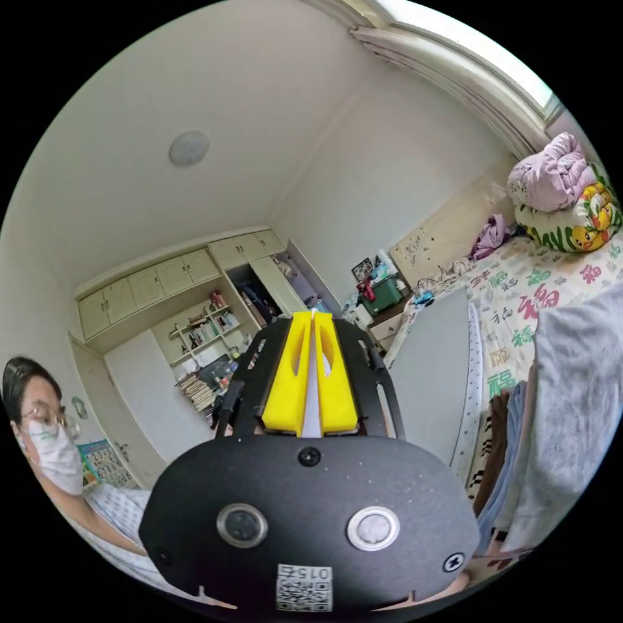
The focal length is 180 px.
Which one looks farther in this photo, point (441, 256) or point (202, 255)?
point (202, 255)

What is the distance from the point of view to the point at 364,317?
7.284ft

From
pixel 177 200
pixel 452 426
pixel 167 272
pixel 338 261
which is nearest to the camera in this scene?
pixel 452 426

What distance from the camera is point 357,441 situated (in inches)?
1.86

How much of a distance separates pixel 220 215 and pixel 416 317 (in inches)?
106.34

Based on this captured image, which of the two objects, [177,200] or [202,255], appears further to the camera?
[202,255]

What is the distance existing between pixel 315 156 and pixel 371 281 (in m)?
2.108

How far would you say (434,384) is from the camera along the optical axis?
21.95 inches

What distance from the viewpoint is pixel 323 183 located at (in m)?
2.271

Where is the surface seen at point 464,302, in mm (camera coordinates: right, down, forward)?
(959, -90, 883)

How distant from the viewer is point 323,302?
3038 millimetres

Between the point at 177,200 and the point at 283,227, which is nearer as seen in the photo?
the point at 177,200

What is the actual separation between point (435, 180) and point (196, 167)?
259.3 centimetres

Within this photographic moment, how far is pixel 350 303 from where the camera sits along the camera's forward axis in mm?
2317

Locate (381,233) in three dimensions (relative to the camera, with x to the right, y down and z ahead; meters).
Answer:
(0.915, -1.053, 2.080)

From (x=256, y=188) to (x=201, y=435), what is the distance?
11.181 ft

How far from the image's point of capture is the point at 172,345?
2093 millimetres

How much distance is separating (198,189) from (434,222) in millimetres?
2712

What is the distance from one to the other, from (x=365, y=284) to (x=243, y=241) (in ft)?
6.588

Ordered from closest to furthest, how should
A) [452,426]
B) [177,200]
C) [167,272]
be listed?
[452,426] < [177,200] < [167,272]

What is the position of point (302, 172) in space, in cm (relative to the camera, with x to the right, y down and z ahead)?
(-10.7, -226.3, 236.3)

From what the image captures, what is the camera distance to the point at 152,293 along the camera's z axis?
1767 mm

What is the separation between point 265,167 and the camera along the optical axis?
6.239ft
